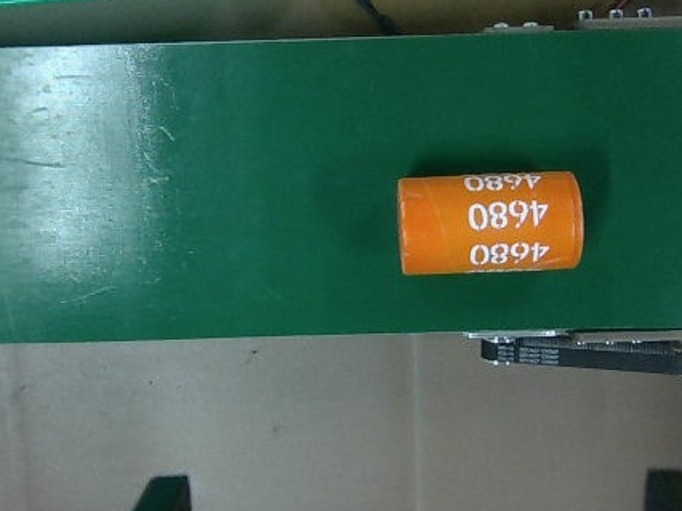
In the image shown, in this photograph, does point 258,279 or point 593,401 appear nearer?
point 258,279

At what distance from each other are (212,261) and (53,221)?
8.1cm

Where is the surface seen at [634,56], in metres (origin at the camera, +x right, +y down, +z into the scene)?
(0.141, -0.095, 0.346)

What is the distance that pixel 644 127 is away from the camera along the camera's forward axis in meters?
0.35

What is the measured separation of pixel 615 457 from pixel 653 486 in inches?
13.78

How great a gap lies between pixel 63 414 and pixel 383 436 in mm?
199

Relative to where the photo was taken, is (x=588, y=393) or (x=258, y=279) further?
(x=588, y=393)

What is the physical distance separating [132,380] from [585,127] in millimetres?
304

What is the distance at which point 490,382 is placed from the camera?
45.7cm

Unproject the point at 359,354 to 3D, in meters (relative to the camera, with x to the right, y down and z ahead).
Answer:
(0.011, 0.060, 0.456)

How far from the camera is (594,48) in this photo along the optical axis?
0.35m

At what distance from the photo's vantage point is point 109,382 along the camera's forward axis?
0.47 metres

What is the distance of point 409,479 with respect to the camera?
47.2 centimetres

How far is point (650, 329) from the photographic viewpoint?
14.77 inches

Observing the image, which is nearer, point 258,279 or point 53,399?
point 258,279

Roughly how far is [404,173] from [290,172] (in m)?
0.06

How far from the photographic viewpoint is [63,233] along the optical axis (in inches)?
14.76

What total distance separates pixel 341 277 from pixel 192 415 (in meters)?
0.16

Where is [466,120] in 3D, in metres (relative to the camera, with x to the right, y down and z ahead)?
(0.061, -0.066, 0.356)

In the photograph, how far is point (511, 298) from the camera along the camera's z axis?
0.37 meters

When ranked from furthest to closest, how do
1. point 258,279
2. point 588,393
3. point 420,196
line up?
point 588,393, point 258,279, point 420,196

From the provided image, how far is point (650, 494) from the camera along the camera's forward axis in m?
0.14

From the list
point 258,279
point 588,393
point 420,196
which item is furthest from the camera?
point 588,393
